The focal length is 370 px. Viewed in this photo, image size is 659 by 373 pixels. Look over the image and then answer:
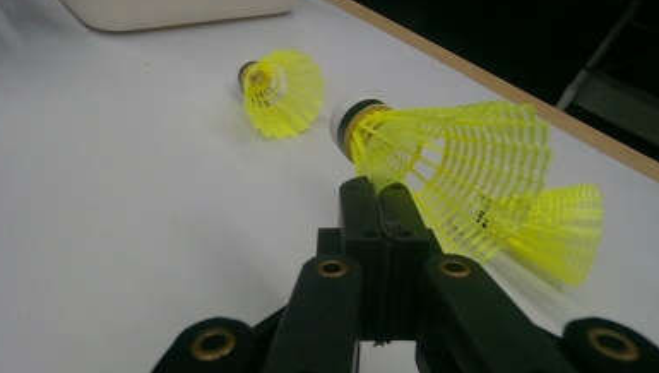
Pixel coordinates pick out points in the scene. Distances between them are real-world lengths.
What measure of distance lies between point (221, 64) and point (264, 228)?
7.75 inches

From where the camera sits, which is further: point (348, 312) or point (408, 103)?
point (408, 103)

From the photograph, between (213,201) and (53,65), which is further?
(53,65)

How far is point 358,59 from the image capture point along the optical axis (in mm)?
412

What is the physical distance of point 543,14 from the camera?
1414 millimetres

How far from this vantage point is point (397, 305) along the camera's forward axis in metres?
0.08

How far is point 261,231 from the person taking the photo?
0.22 meters

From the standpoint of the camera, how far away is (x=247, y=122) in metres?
0.29

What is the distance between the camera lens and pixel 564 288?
0.755 feet

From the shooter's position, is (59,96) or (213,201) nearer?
(213,201)

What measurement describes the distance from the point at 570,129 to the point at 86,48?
1.672 ft

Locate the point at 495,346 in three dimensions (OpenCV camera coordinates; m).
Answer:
(0.024, 0.023, 0.052)

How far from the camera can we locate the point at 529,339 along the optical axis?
2.10 inches

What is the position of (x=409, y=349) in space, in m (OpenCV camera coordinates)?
(0.040, 0.081, 0.184)

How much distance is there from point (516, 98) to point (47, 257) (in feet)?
1.58

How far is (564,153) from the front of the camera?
35.1 cm

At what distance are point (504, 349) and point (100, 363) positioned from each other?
166 millimetres
